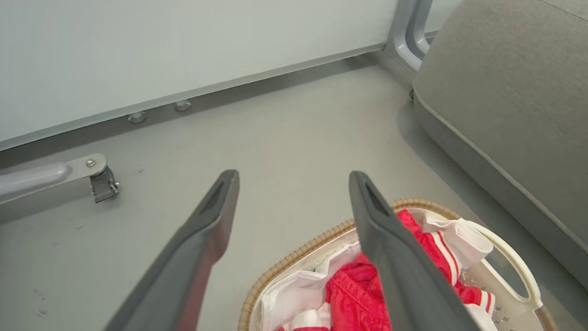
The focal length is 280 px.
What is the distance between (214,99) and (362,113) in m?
0.341

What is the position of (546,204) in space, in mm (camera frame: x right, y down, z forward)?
(342, 53, 369)

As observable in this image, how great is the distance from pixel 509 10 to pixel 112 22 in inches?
21.73

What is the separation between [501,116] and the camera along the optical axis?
385 mm

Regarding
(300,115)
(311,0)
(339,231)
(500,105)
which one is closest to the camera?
(339,231)

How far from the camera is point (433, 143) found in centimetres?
58.4

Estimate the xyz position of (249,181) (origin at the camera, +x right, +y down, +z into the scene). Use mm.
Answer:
(-81, 29, 500)

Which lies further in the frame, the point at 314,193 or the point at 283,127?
the point at 283,127

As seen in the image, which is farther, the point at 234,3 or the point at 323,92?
the point at 323,92

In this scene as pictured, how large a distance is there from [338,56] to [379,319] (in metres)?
0.563

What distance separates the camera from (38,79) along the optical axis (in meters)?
0.390

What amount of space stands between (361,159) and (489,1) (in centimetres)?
30.8

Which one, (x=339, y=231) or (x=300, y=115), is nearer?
(x=339, y=231)

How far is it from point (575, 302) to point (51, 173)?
789 mm

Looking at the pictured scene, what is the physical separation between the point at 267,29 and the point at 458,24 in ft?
1.058

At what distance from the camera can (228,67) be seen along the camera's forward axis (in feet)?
1.768

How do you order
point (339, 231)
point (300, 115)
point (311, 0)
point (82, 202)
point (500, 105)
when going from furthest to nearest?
point (300, 115), point (311, 0), point (82, 202), point (500, 105), point (339, 231)

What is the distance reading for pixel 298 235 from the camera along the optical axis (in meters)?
0.443

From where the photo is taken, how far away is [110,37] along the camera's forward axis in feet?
1.318

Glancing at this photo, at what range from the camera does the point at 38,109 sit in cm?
42.0

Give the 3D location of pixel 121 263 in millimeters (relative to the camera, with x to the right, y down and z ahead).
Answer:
(-256, 146, 396)

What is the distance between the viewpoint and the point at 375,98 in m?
0.667

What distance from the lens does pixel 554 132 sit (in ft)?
1.097
